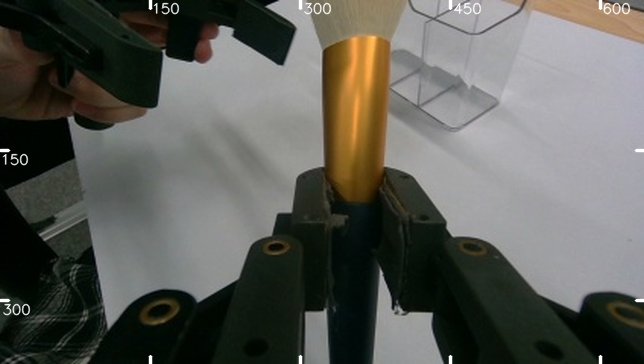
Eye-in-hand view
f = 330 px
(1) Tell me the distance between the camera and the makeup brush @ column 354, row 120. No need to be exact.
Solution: 8 centimetres
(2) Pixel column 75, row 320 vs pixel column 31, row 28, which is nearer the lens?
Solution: Pixel column 31, row 28
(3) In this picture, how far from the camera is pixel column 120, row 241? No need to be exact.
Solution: 26 centimetres
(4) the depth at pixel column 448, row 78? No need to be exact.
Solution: 25 centimetres
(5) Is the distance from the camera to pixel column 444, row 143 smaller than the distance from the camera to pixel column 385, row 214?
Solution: No
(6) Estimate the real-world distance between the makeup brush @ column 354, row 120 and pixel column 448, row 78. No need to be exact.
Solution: 20 centimetres
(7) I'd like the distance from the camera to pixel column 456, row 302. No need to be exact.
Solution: 7 centimetres
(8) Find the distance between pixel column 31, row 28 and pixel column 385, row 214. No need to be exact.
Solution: 13 centimetres
